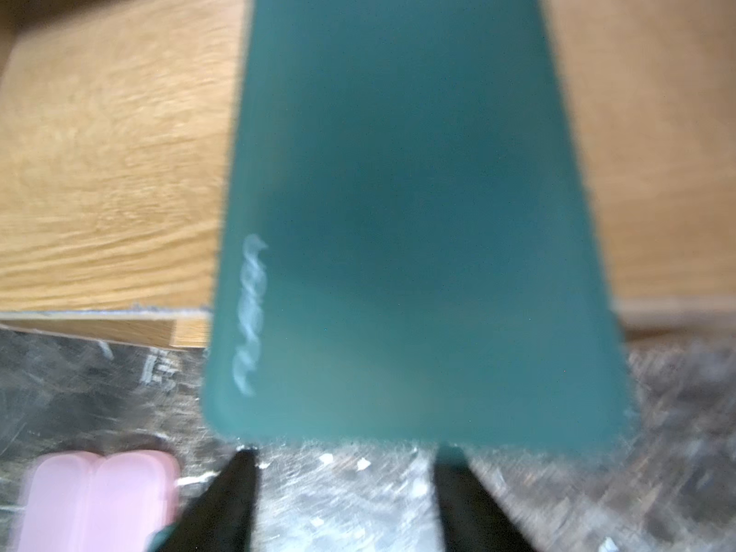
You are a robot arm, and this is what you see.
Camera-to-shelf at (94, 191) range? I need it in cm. 11.6
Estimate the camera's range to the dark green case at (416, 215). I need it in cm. 7.0
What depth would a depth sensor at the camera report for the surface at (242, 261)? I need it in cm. 6.5
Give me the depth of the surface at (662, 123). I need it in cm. 8.1
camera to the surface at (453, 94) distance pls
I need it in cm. 7.9
